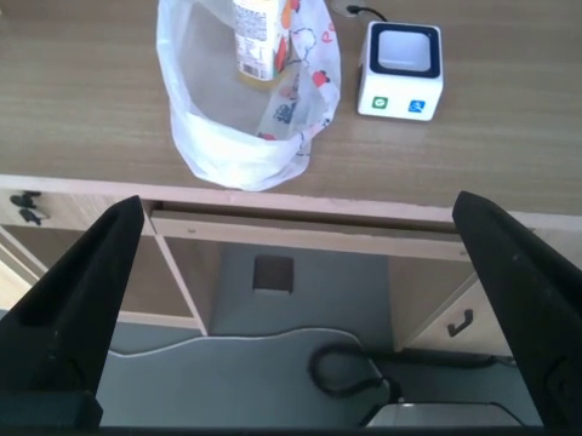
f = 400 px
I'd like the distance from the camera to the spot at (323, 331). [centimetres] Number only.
109.6
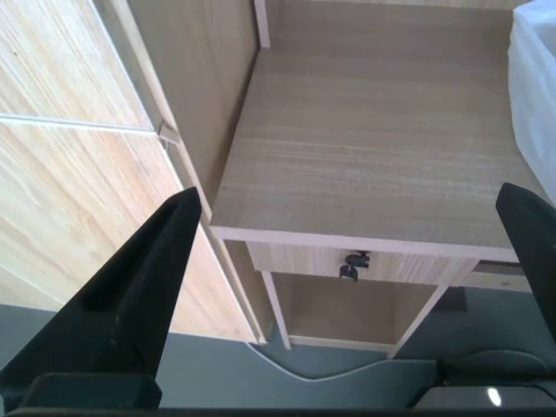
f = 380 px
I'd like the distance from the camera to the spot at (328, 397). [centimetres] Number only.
96.5
